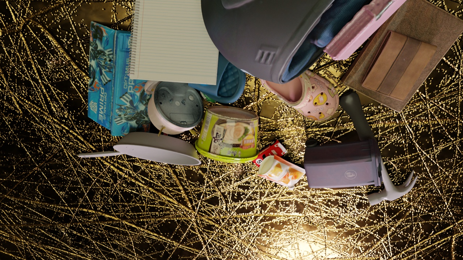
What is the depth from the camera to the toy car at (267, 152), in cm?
81.7
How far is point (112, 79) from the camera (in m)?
0.715
